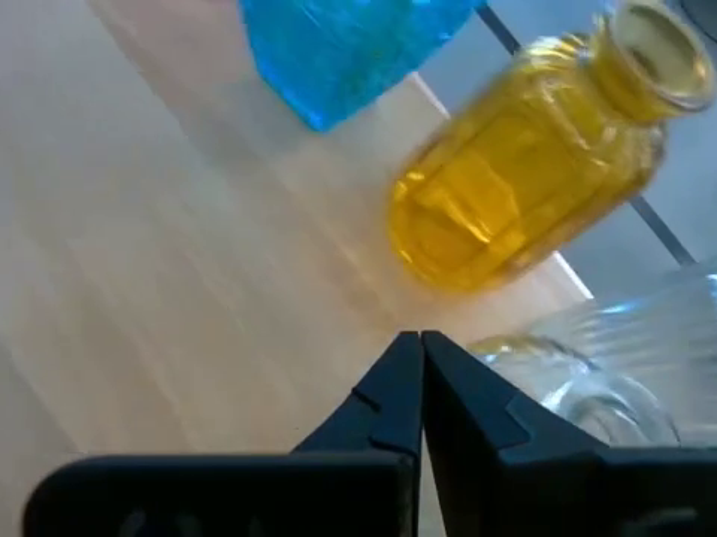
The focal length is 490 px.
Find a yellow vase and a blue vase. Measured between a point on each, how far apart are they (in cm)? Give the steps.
Yellow vase: at (541, 157), depth ≈ 13.8 cm
Blue vase: at (335, 46), depth ≈ 15.7 cm
Offset across the image ≈ 7.3 cm
Depth offset = 15.7 - 13.8 = 1.9 cm
Total distance = √(offset across the image² + depth offset²) = √(7.3² + 1.9²) = 7.5 cm
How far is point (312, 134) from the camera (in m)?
0.21
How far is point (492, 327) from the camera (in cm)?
20.7
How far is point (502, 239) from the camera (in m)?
0.16
